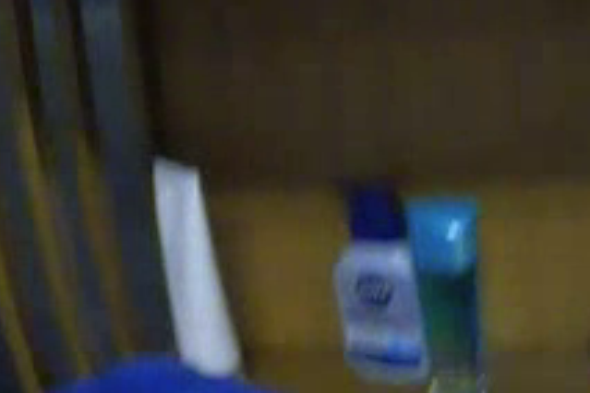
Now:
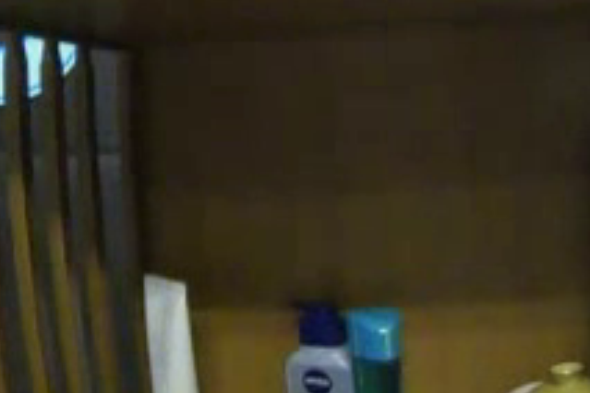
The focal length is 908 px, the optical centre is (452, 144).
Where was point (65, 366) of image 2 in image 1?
[45, 289]
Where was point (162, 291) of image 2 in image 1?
[174, 182]
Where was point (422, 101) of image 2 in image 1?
out of view
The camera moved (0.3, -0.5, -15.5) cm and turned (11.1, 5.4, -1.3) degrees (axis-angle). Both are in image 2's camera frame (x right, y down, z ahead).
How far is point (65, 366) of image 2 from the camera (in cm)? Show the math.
In image 1: (45, 289)
Lens distortion: too large to triangulate
Estimated depth ≈ 54.4 cm
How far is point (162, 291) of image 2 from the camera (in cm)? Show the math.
In image 1: (174, 182)
Lens distortion: too large to triangulate
Estimated depth ≈ 61.3 cm
